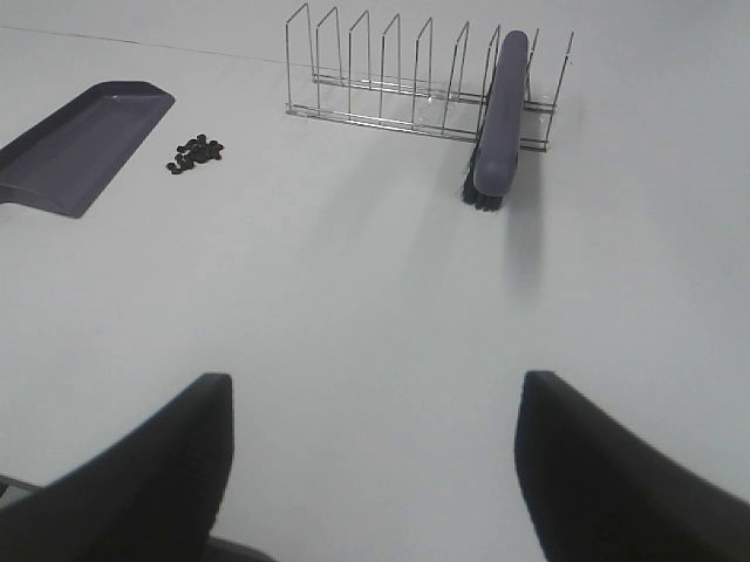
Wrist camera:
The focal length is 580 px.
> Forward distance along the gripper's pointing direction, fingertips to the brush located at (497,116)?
About 15.1 inches.
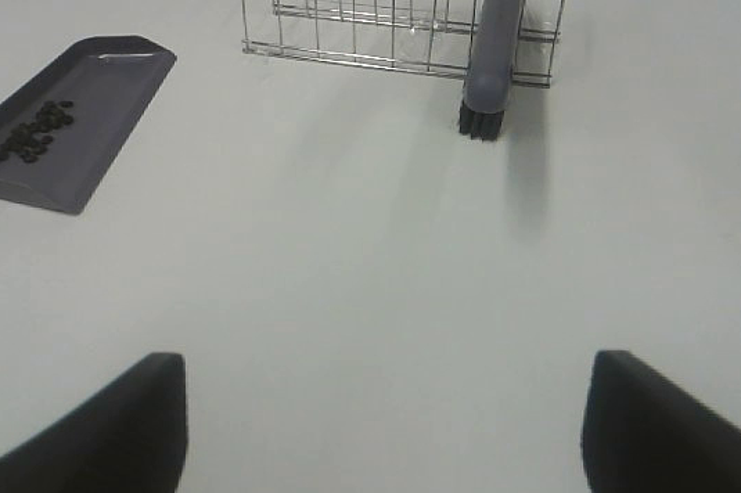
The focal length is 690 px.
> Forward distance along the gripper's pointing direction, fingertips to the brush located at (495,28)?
About 16.3 inches.
